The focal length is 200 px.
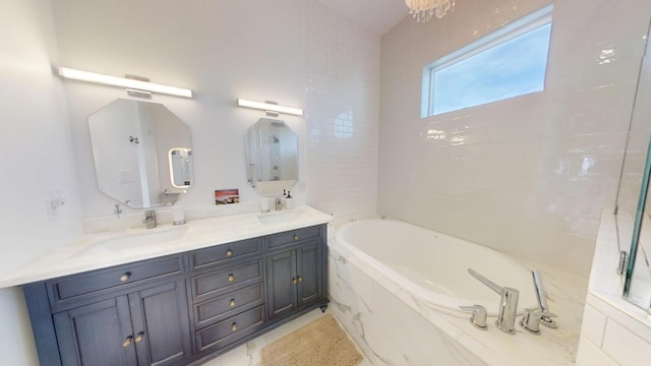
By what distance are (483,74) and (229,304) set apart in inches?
110

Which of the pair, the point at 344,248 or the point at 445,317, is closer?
the point at 445,317

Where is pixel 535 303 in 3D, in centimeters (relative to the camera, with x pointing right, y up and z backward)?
(115, -66, -108)

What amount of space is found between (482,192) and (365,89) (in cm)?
170

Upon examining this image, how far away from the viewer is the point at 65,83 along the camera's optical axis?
1238 mm

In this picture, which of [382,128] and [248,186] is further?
[382,128]

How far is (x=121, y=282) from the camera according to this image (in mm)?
1046

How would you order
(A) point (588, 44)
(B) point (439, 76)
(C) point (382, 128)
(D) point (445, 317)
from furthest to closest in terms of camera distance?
(C) point (382, 128) → (B) point (439, 76) → (A) point (588, 44) → (D) point (445, 317)

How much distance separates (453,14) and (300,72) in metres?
1.50

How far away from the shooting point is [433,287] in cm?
192

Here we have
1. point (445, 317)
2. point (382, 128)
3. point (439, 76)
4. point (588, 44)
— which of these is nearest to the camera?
point (445, 317)

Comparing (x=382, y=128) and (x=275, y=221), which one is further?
(x=382, y=128)

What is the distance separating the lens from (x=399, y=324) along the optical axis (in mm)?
1135

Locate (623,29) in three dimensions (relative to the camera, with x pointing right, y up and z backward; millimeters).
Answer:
(1678, 863, -1115)

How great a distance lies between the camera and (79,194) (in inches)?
51.0

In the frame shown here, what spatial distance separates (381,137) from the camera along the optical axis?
2619mm

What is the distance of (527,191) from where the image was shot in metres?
1.49

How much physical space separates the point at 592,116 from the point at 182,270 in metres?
2.68

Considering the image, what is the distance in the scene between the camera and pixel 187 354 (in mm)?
1238

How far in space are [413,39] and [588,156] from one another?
1806mm

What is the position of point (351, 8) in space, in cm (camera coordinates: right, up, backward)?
(27, 185, -210)

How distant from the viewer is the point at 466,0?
67.4 inches

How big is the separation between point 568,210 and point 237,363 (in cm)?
247
